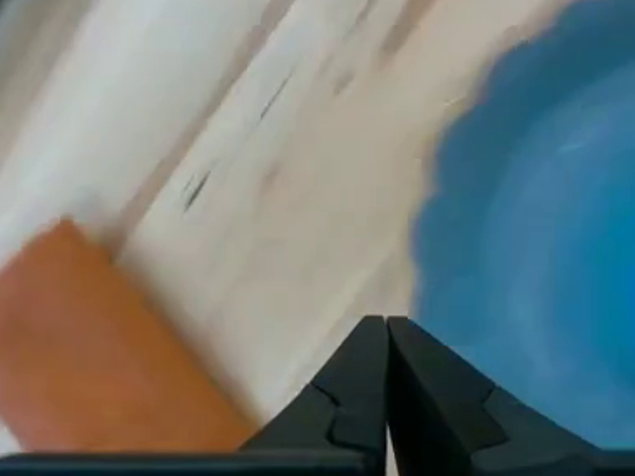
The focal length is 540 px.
Input: How far from the camera would you say pixel (x=308, y=179) is? Measure in millimetres.
Output: 214 mm
Input: How far back from the lens is pixel (x=582, y=62)? Measure in millimetres.
Output: 198 mm
Input: Can you tell how far pixel (x=116, y=55) is from the camera? Measure in millimetres.
Output: 219 mm
Input: Distance of pixel (x=147, y=273) from the lens? Measure in millimetres.
Output: 224 mm
Input: From the camera, how far is pixel (x=388, y=70)? Measure in millimetres.
Output: 207 mm
Input: What's the depth to pixel (x=385, y=157)? Measure in millimetres.
Output: 210 mm
Input: Where along the depth axis is pixel (x=229, y=102), counting from the camera? Measure in millimetres.
Output: 215 mm
